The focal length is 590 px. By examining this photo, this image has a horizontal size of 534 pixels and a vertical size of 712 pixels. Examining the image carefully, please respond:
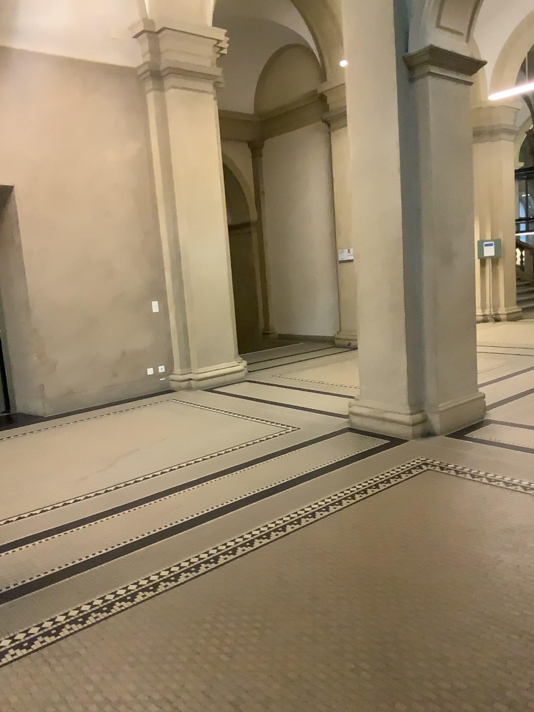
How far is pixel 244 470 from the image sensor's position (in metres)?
4.66

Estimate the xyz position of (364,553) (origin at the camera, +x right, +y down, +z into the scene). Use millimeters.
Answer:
(527, 1097, 3156)

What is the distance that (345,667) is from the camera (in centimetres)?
228

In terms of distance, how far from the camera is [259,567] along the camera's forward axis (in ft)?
10.2

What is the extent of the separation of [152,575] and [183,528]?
571 mm

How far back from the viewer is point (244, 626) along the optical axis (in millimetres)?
2588

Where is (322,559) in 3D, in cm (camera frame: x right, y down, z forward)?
(30, 112, 314)

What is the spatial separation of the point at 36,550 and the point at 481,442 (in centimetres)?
335

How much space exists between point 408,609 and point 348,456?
7.05 feet

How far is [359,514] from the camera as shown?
366cm

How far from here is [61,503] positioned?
4.19 meters

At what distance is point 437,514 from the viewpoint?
3.56m

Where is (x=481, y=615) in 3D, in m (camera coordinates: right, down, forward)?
(0.93, 1.15, 2.55)

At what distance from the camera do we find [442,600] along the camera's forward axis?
2668mm

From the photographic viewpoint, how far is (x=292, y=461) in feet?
15.6

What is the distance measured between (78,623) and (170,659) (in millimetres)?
567
